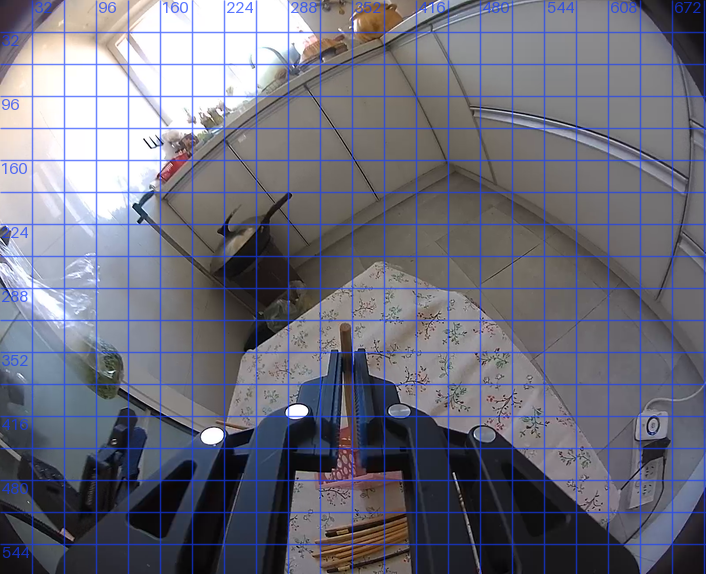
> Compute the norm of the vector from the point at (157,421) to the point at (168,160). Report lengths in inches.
54.9 in
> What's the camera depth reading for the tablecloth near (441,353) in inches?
16.0 in
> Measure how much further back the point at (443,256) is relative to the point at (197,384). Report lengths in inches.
7.6 in
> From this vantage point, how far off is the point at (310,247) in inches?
52.3 in
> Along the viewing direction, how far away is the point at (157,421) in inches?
17.2 in
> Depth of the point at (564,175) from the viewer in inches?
19.0 in
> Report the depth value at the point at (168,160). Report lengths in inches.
45.6 in
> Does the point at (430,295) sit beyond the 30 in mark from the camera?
no
